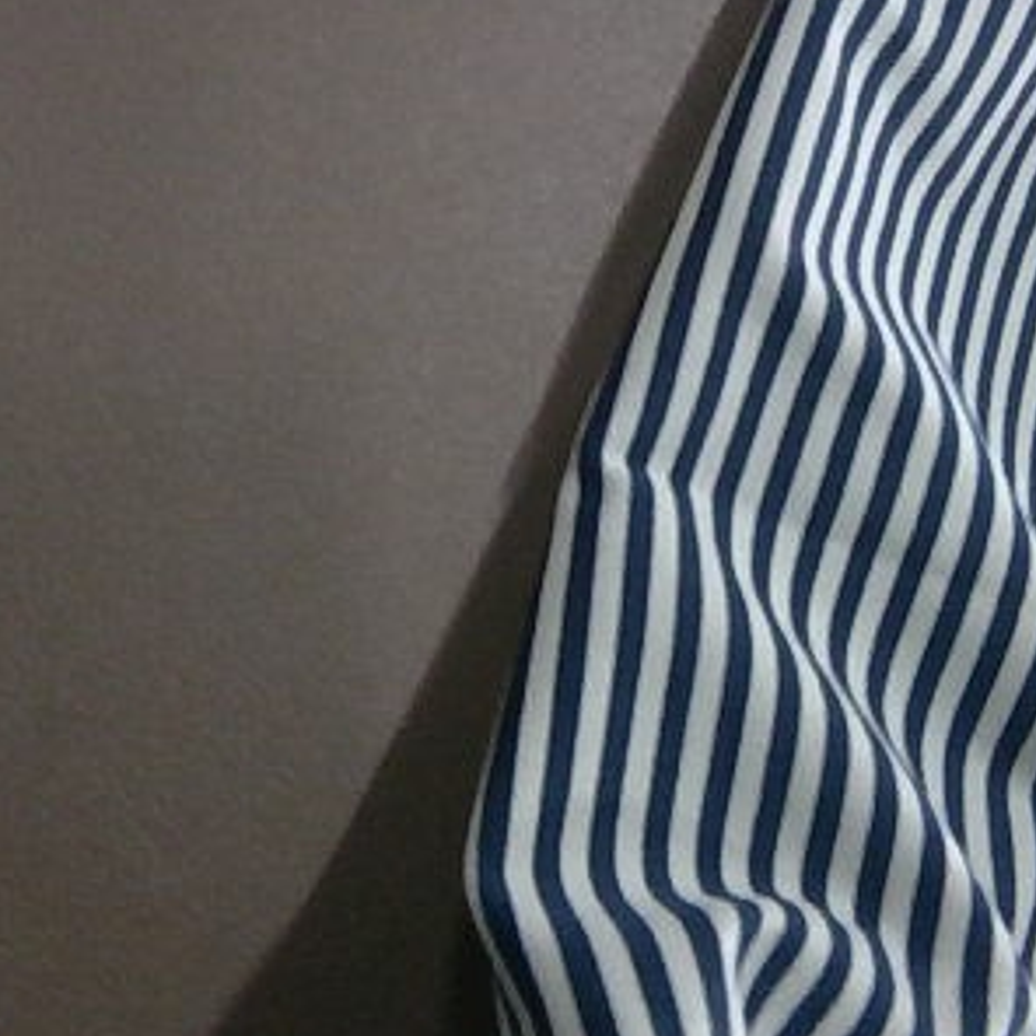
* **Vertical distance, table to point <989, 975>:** 22 millimeters
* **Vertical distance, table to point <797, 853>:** 16 millimeters
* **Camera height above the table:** 165 millimeters
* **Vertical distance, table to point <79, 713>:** 0 millimeters
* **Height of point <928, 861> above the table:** 21 millimeters
